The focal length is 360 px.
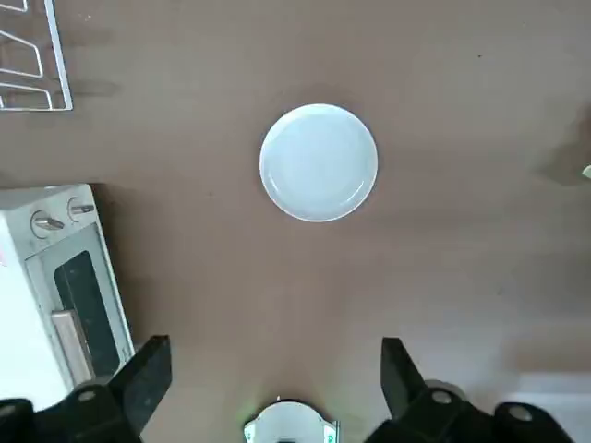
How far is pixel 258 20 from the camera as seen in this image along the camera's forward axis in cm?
52.0

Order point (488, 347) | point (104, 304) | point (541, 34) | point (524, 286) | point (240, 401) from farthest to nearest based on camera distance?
point (240, 401) > point (488, 347) > point (524, 286) > point (104, 304) > point (541, 34)

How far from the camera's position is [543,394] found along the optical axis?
704mm

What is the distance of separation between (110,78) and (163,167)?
6.05 inches

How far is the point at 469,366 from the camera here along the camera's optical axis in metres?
0.690

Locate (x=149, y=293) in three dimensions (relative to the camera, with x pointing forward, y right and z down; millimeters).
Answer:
(660, -273, 123)

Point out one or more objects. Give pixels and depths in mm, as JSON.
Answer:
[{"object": "larger grey dish", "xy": [319, 161], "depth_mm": 570}]

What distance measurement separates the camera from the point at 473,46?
1.712 ft

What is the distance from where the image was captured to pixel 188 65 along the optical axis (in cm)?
54.0

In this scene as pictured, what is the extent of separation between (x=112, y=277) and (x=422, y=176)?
0.556m

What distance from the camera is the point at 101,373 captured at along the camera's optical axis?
0.561 meters

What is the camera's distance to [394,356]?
0.121 m

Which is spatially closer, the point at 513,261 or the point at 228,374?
the point at 513,261

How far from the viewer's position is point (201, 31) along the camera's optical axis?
526 millimetres

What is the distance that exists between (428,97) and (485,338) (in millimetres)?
454

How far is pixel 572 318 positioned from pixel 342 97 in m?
0.580

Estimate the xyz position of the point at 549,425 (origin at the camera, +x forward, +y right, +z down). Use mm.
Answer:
(86, 61, 48)

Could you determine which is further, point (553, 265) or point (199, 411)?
point (199, 411)
